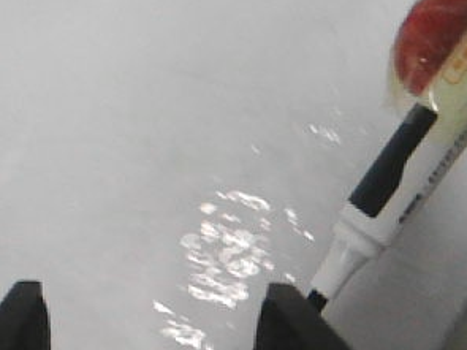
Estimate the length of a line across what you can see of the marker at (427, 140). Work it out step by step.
Physical size ≈ 1.4 cm
Endpoints: (402, 123), (455, 160)
Size in the image = √((455 - 402)² + (160 - 123)²) = 65 px
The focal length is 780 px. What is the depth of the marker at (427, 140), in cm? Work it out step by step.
Depth = focal length × physical size / size in the image = 780 × 1.4 / 65 = 16.8 cm
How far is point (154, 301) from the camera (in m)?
0.24
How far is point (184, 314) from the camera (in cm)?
24.2
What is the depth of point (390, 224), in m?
0.17
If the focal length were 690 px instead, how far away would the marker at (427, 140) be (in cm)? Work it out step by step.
Depth = focal length × physical size / size in the image = 690 × 1.4 / 65 = 14.9 cm
